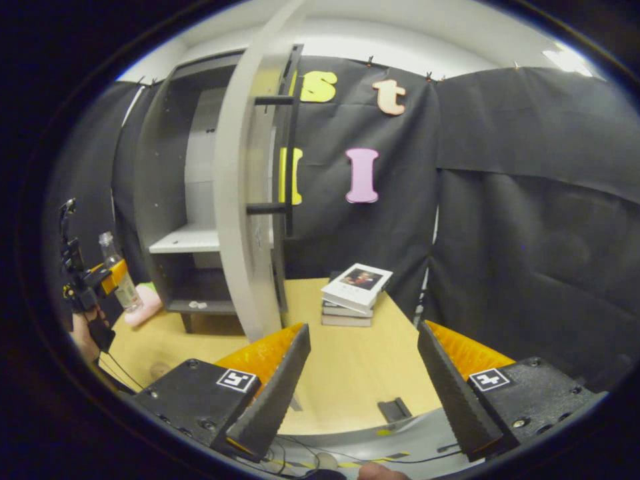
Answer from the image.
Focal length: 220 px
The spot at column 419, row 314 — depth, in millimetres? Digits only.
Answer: 1177
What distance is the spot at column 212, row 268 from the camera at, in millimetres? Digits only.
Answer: 737
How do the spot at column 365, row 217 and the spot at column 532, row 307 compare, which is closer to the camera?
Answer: spot at column 532, row 307
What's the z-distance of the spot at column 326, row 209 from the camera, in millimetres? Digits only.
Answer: 919
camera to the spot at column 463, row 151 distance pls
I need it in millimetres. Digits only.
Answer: 677
